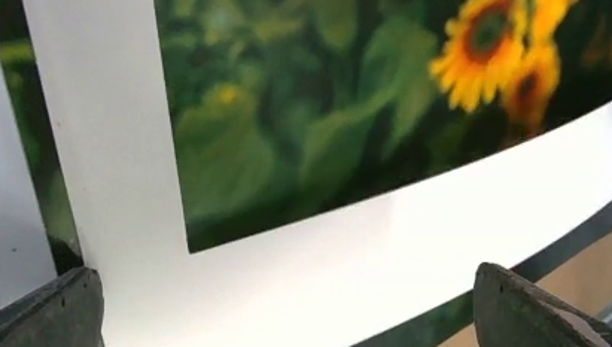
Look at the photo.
As for the surface at column 212, row 34 and the surface at column 359, row 34, the farther away is the surface at column 359, row 34.
The camera sees the surface at column 426, row 344 at a depth of 0.252 metres.
The distance from the camera to the surface at column 370, row 334 is 0.222 metres.
